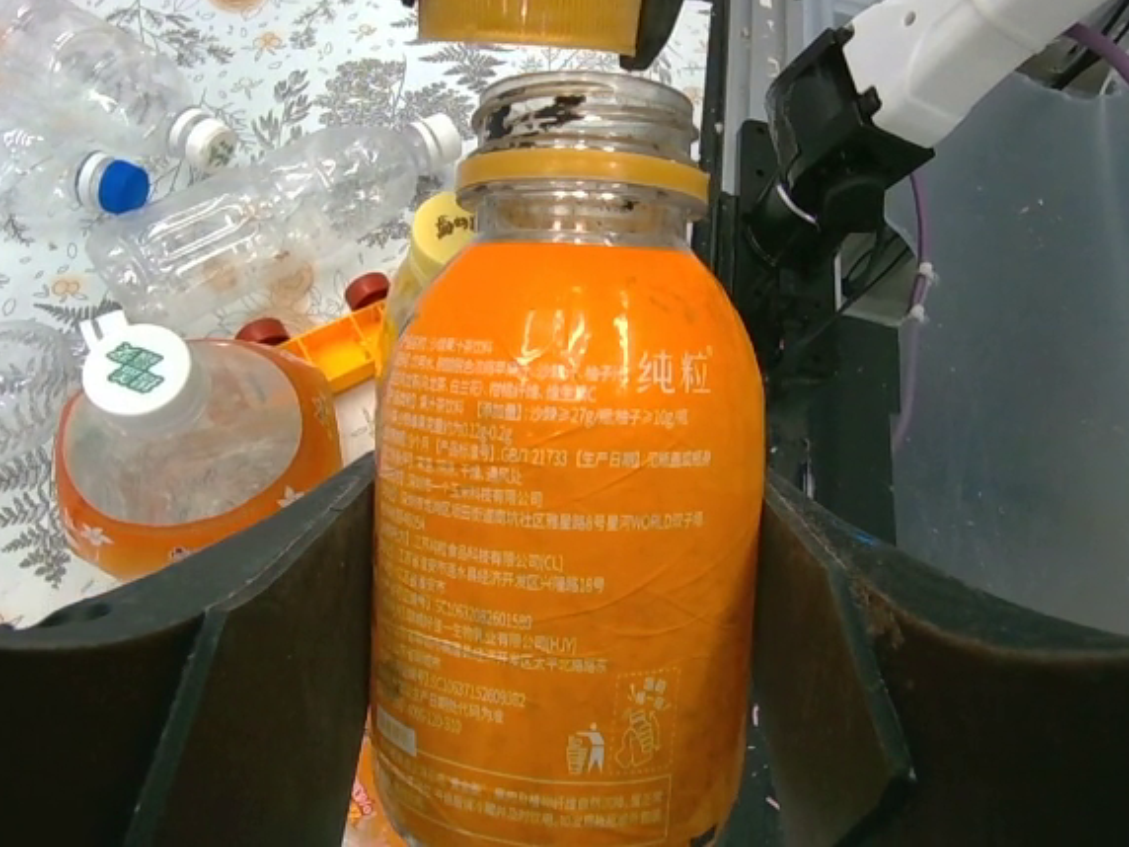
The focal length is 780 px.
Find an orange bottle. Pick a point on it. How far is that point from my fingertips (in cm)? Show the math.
Where the fingertips would meet: pixel (565, 474), depth ≈ 14.9 cm
Orange bottle: pixel (573, 437), depth ≈ 9.6 cm
Forward = object depth - fingertip depth = 9.6 - 14.9 = -5.3 cm
Right of the fingertips ≈ 0.1 cm
Down from the fingertips ≈ -1.1 cm
Straight-line distance = √(forward² + right² + down²) = √((-5.3)² + 0.1² + (-1.1)²) = 5.4 cm
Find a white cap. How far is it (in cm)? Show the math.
Position in the image: (143, 378)
Edge pixels: (83, 371), (193, 367)
Size in the image = √((193 - 83)² + (371 - 367)²) = 110 px
Actual size ≈ 2.9 cm
Depth = focal length × actual size / size in the image = 780 × 2.9 / 110 = 20.6 cm
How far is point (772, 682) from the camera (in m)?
0.032
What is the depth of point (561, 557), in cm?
9.6
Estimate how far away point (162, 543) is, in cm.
25.2
